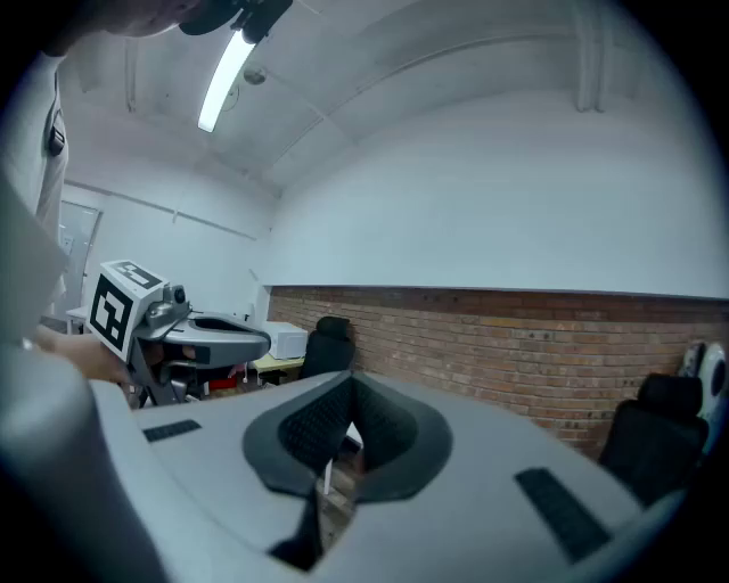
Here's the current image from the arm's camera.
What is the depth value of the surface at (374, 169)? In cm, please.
131.8 cm
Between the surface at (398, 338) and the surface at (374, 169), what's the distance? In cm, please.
141.0 cm
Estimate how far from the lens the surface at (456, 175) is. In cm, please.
90.2 cm
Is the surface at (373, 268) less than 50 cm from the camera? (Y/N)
N
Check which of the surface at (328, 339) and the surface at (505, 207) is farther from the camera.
the surface at (328, 339)
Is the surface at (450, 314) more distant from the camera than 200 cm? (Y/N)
N
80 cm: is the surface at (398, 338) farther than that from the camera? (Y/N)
Y
